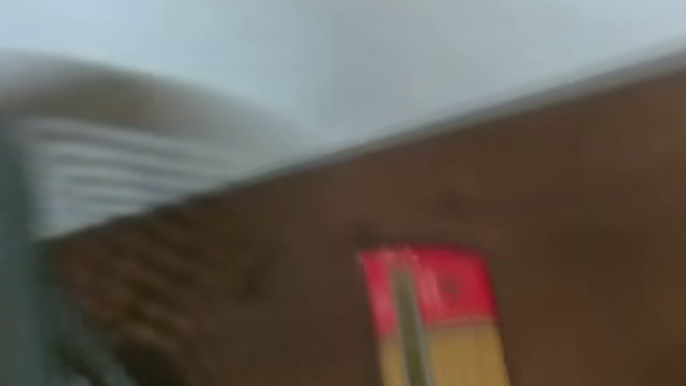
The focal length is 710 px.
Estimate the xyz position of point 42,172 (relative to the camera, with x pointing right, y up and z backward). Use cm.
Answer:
(-20.8, 1.3, -52.8)

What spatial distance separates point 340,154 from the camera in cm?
60.3

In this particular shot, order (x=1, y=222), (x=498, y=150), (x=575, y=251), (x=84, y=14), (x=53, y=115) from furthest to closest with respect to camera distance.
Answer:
(x=498, y=150) > (x=575, y=251) > (x=53, y=115) > (x=84, y=14) > (x=1, y=222)

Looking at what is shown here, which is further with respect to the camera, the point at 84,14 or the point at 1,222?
the point at 84,14

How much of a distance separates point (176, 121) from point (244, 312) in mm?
146

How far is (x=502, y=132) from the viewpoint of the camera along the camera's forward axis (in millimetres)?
594

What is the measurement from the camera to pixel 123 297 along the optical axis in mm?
561

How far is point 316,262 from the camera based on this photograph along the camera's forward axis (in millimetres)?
555

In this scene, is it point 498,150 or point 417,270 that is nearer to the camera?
point 417,270

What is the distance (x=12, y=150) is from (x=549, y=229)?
38.7 cm

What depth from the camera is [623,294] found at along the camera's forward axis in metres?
0.508

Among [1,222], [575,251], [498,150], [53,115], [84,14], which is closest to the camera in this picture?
[1,222]

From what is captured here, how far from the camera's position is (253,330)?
53.3 centimetres

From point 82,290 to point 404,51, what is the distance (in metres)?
0.305

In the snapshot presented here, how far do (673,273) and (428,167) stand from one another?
210 millimetres

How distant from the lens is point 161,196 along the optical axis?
0.588 metres

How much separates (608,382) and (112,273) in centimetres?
38.3

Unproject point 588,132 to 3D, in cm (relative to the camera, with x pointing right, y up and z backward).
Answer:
(20.6, 5.1, -58.3)

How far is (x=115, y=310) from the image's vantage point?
21.89 inches

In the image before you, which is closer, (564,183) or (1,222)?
(1,222)

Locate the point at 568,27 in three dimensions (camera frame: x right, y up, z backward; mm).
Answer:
(175, 127, -546)

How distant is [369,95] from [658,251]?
0.827 ft

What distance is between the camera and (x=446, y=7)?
498 mm
